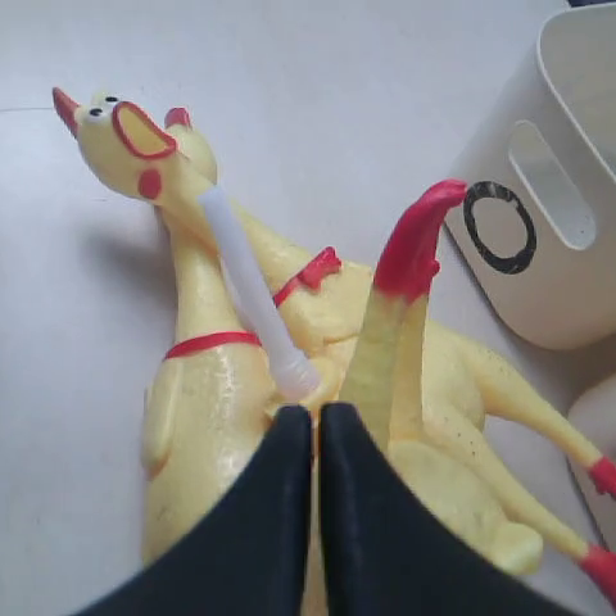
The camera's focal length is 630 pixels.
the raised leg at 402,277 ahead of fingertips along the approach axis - 3.1 in.
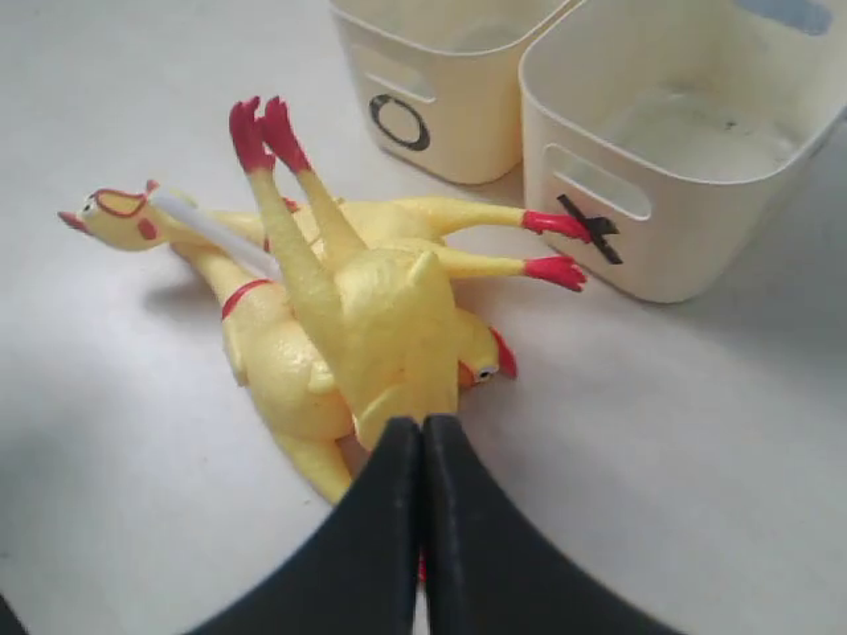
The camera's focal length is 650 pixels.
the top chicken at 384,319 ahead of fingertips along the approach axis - 8.3 in.
